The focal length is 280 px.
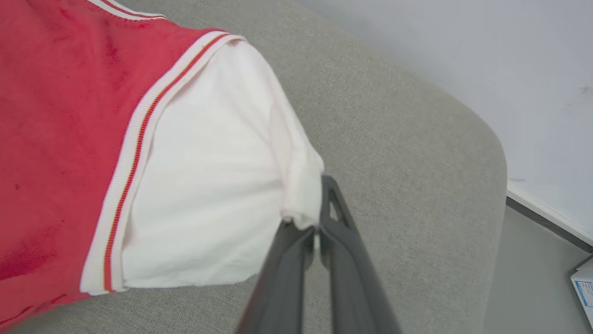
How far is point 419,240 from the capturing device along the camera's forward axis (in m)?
0.27

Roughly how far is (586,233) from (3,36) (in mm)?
1101

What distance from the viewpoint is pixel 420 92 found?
33.3 centimetres

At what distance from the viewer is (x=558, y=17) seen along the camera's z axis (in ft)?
1.05

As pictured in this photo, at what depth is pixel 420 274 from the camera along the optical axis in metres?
0.26

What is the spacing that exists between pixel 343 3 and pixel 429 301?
0.44 m

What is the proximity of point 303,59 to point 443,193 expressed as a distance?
0.682 feet

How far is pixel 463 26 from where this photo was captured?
389 mm

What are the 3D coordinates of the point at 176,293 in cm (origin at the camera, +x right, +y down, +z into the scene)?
(-9.1, 9.6, 21.6)

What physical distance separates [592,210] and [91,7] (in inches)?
37.37

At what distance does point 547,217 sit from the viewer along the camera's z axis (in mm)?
666

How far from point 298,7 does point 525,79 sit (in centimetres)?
36.3

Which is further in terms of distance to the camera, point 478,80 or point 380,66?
point 478,80

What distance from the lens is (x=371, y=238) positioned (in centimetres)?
25.9

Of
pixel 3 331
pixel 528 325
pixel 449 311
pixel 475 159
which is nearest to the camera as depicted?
pixel 3 331

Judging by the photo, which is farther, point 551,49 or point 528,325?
point 528,325

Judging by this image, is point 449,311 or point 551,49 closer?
point 449,311

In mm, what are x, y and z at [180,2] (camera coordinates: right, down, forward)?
(-118, -168, 292)

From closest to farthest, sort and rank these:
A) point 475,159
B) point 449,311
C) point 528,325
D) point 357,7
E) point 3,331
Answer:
point 3,331, point 449,311, point 475,159, point 357,7, point 528,325

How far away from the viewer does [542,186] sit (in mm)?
588

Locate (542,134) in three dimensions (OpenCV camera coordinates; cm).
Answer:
(44.5, -5.9, 47.6)

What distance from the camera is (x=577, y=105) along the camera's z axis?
15.66 inches

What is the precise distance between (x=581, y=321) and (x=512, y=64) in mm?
827
